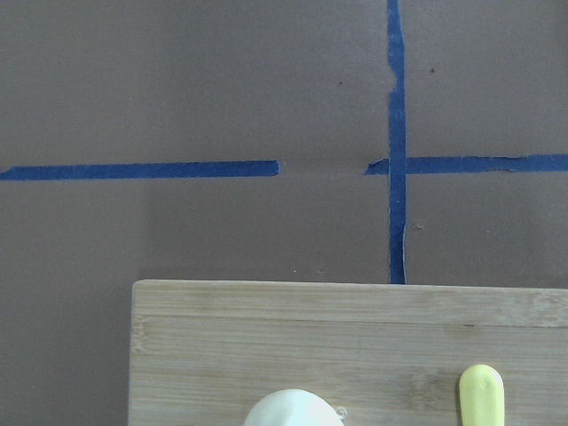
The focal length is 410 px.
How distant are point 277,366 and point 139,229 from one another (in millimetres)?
123

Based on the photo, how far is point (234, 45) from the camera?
0.873 ft

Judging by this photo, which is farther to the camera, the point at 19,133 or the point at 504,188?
the point at 19,133

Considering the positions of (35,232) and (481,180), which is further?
(35,232)

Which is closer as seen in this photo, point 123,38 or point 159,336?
point 159,336

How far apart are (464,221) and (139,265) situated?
20.3 cm

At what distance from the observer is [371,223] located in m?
0.248

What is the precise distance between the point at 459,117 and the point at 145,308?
21.9 cm

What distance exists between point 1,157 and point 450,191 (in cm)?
29.9

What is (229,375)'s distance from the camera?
23.5 centimetres

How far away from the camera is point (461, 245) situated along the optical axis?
24.0 centimetres

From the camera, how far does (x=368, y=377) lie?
22.4 cm

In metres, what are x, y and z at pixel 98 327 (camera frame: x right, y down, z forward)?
(-0.122, 0.076, 0.267)

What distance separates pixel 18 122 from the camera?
28.3 cm

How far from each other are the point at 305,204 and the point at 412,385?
0.118m

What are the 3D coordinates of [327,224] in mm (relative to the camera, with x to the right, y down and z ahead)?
(26, 8, 251)

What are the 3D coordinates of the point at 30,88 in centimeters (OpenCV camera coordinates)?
(-17.7, -8.6, 28.4)

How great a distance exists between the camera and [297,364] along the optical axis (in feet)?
0.755

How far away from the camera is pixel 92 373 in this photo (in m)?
0.265

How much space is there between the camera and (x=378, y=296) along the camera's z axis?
0.228 metres

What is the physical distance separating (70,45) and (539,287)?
0.335 m
